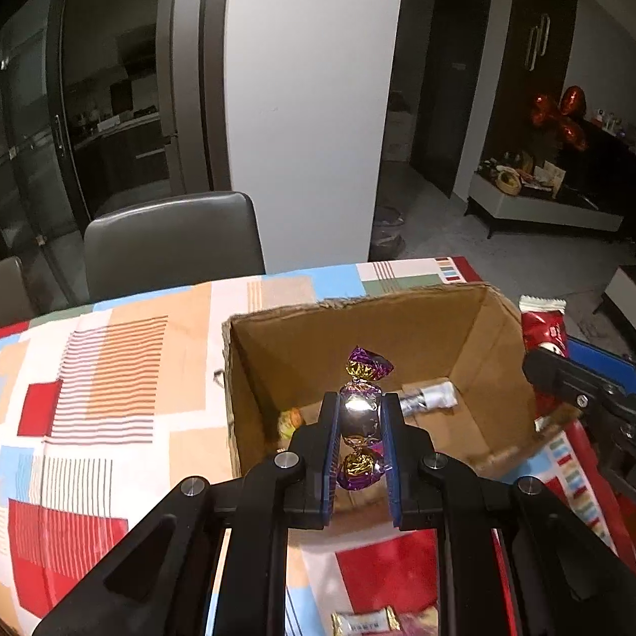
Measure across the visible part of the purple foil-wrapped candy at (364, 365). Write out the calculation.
Actual size ≈ 1.7 cm
Edge pixels: (348, 359), (387, 374)
Apparent size = √((387 - 348)² + (374 - 359)²) = 42 px
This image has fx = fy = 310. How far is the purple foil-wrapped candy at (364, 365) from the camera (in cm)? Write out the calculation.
Depth = focal length × actual size / apparent size = 310 × 1.7 / 42 = 12.5 cm
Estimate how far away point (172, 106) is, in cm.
86.6
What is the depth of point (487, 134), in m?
1.819
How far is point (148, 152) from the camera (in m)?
2.101
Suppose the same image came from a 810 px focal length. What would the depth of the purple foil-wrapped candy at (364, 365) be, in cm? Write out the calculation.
Depth = focal length × actual size / apparent size = 810 × 1.7 / 42 = 32.8 cm
